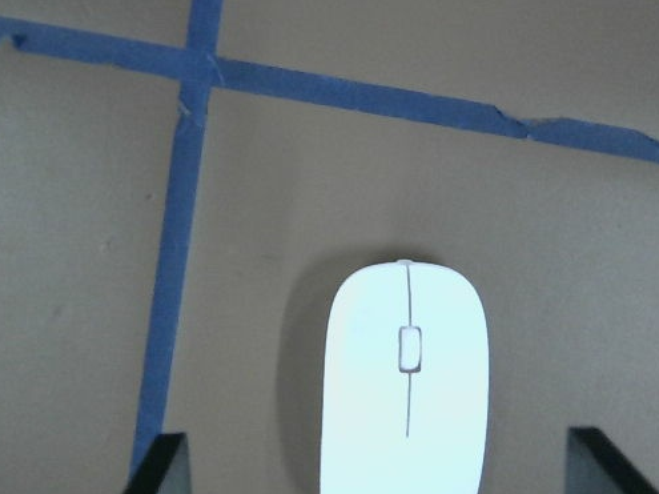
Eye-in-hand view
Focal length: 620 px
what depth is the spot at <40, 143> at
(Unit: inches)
8.1 in.

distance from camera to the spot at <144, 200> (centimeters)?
21.3 cm.

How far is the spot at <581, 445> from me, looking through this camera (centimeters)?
13.7 cm.

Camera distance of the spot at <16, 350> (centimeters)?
22.3 cm.

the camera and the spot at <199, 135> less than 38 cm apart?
Yes.

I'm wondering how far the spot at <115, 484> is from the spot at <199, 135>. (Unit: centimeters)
13.7 cm.

